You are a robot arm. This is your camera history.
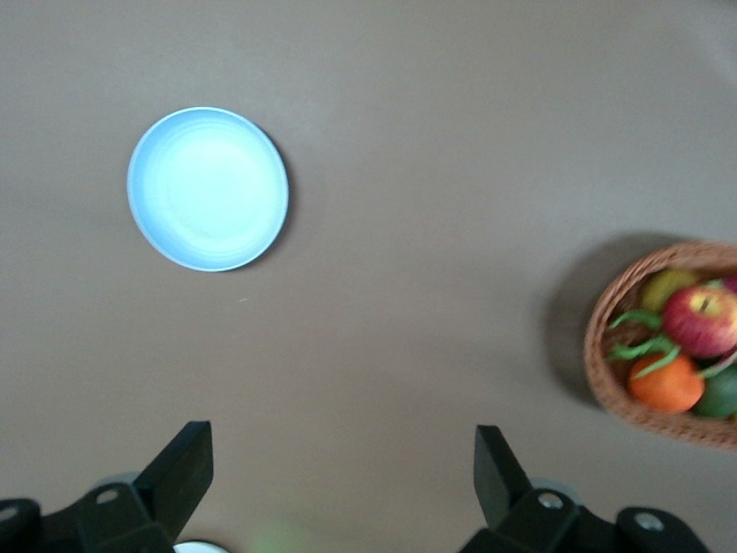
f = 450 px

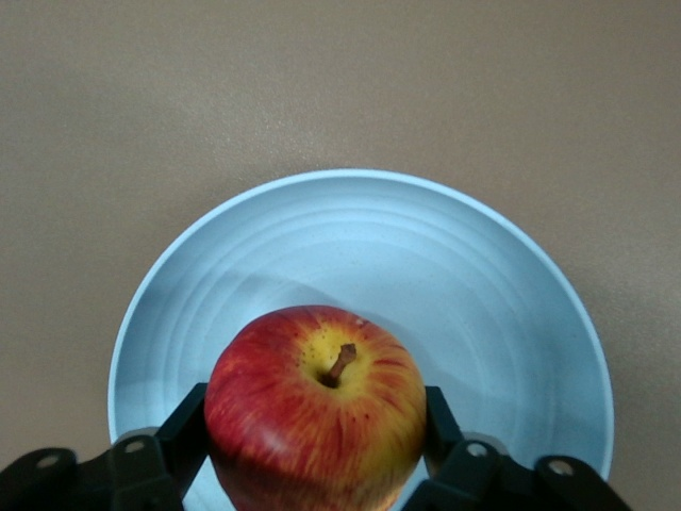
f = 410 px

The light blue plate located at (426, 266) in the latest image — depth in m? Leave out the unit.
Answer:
0.170
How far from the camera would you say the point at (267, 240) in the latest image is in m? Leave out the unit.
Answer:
0.172
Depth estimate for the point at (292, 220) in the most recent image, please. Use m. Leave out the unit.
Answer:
0.169
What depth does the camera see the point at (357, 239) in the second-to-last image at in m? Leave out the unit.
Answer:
0.572
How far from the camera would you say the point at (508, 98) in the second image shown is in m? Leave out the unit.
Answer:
0.169
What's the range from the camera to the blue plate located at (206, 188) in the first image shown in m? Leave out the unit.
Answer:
0.561
